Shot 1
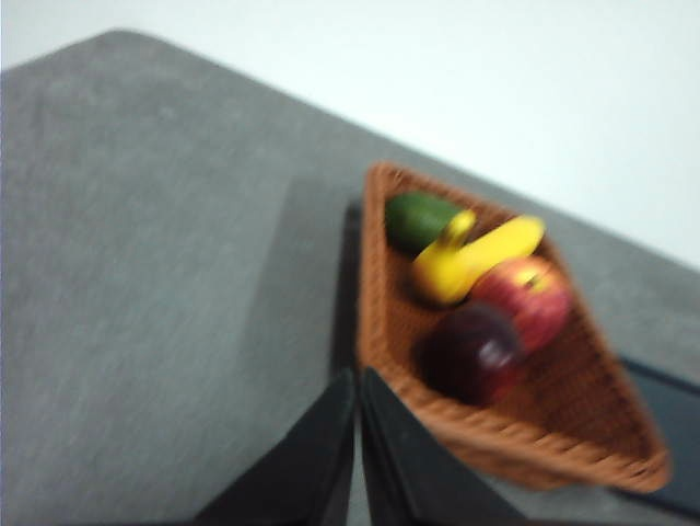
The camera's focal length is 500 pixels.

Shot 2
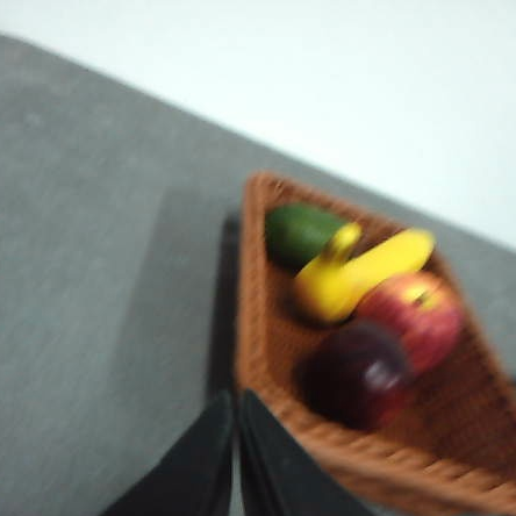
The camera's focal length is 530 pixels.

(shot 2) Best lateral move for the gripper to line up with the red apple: right.
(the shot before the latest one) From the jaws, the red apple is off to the right as seen in the photo.
